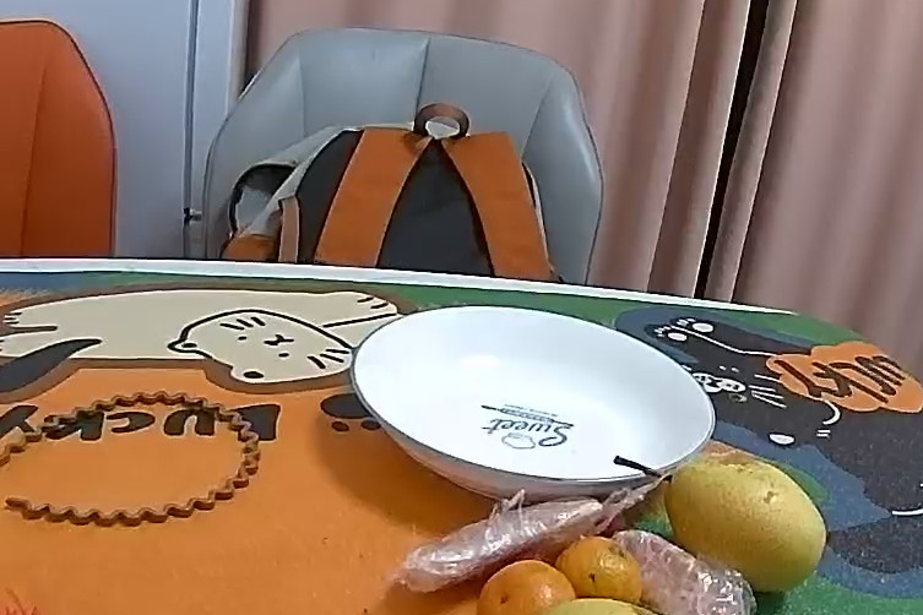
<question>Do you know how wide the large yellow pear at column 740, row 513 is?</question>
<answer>I'd estimate 0.054 m.</answer>
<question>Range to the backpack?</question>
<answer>About 0.980 m.</answer>
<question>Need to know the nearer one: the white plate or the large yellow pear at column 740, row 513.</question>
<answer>The large yellow pear is nearer the lens.</answer>
